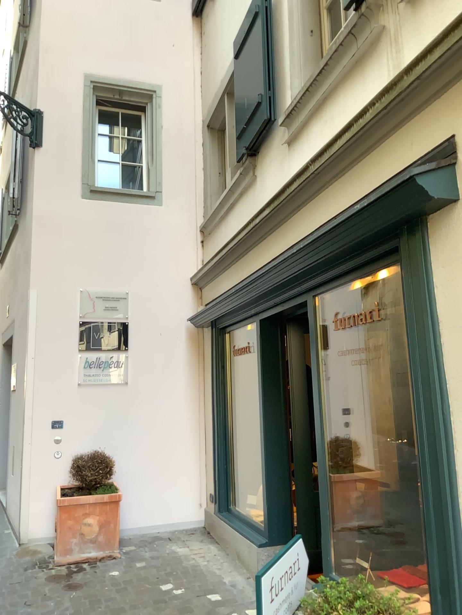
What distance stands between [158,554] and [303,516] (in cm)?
194

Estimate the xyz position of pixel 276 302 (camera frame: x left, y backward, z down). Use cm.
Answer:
(-33, -376, -2)

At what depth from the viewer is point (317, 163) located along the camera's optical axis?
9.32 ft

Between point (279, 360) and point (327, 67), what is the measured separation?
2244 mm

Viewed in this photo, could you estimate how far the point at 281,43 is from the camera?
149 inches

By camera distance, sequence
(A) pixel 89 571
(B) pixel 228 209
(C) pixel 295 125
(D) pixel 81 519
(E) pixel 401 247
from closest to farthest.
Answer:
(E) pixel 401 247
(C) pixel 295 125
(A) pixel 89 571
(D) pixel 81 519
(B) pixel 228 209

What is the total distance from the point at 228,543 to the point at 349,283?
2.75m

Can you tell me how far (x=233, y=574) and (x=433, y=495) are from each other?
2.56 m

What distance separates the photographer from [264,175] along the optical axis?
401cm

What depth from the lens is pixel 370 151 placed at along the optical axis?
100 inches

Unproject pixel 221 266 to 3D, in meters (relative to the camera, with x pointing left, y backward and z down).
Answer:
(0.10, -4.87, -0.37)

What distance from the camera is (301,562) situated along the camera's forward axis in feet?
6.04

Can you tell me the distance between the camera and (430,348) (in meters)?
2.09

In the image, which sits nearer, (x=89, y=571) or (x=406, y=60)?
(x=406, y=60)

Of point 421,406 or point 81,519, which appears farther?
point 81,519

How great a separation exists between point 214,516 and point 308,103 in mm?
3712

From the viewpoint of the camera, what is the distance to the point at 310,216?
3119 millimetres

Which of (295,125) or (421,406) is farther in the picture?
(295,125)

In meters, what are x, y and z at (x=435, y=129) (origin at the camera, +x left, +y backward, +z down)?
(-0.84, -2.11, -0.73)

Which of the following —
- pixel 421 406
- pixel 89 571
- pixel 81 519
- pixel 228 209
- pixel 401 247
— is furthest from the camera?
pixel 228 209

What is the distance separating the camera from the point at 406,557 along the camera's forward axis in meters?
3.67

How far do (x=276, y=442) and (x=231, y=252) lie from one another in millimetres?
1621

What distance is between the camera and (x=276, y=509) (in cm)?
403
